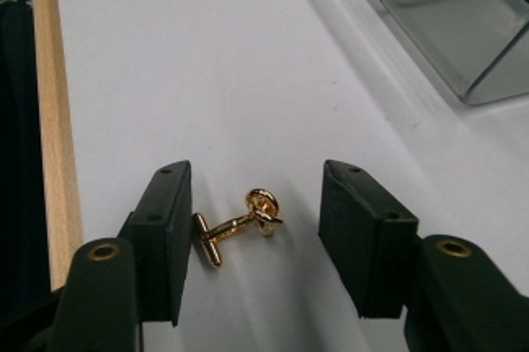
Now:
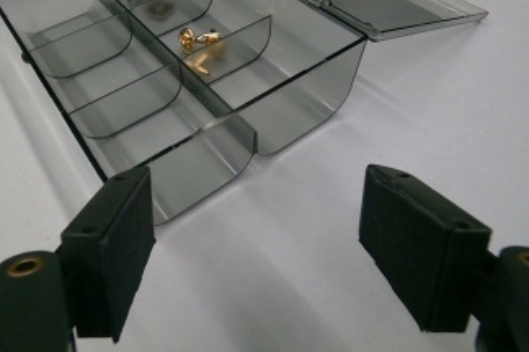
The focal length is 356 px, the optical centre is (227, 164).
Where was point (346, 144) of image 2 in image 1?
out of view
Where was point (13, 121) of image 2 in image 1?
out of view
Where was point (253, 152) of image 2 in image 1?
out of view
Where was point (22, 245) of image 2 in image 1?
[306, 81]
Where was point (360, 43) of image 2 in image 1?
out of view
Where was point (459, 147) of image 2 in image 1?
out of view
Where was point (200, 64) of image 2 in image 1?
out of view
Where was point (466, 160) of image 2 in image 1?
out of view
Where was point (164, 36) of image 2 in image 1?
out of view
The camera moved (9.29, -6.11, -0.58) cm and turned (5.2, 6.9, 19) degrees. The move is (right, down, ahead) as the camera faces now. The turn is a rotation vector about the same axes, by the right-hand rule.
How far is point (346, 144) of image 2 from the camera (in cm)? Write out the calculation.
In image 1: out of view, so can't triangulate
Estimated depth: about 17.3 cm
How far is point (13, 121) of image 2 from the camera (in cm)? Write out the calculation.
In image 1: out of view, so can't triangulate
Estimated depth: about 19.5 cm
